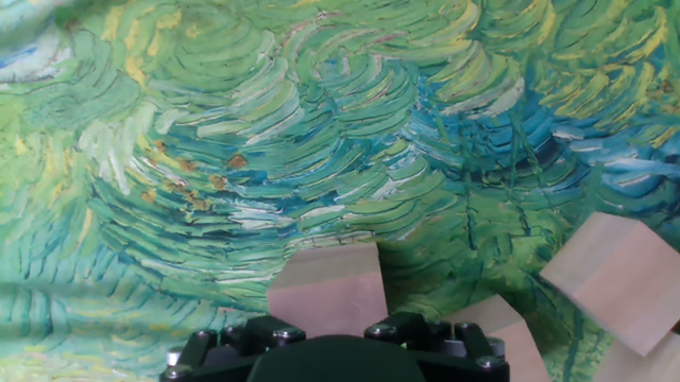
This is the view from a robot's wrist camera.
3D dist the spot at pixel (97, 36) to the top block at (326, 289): 262 mm
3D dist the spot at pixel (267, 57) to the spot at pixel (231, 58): 26 mm
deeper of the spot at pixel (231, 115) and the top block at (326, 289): The spot at pixel (231, 115)
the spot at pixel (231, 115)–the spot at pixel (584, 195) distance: 259 mm
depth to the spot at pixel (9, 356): 363 mm
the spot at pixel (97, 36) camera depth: 351 mm
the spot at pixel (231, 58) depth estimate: 348 mm
